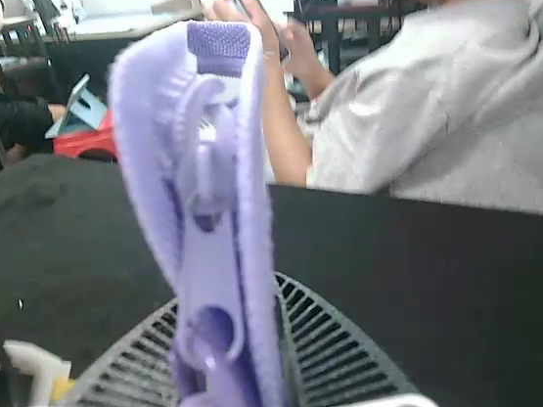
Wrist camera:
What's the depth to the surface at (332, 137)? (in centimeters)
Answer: Approx. 55.2 cm.
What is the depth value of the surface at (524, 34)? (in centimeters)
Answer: Approx. 46.2 cm.
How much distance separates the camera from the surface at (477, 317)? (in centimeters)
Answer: Approx. 31.2 cm.
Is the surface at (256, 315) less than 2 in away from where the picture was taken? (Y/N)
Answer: N.
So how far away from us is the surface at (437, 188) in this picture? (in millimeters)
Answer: Approx. 474 mm.
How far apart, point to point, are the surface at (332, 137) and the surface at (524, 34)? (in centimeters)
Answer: Approx. 22.8 cm.
